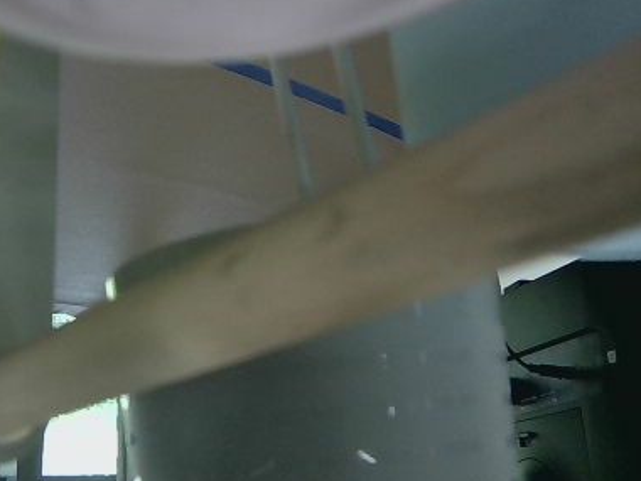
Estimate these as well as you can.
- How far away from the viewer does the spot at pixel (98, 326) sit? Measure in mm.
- 101 mm.
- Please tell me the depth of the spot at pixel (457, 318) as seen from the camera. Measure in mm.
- 117 mm.
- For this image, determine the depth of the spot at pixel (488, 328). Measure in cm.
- 12.3 cm.
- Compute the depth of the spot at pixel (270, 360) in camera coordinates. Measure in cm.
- 10.8 cm.
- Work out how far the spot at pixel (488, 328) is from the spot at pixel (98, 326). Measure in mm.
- 59 mm.
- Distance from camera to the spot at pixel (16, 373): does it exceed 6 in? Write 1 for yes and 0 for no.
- 0
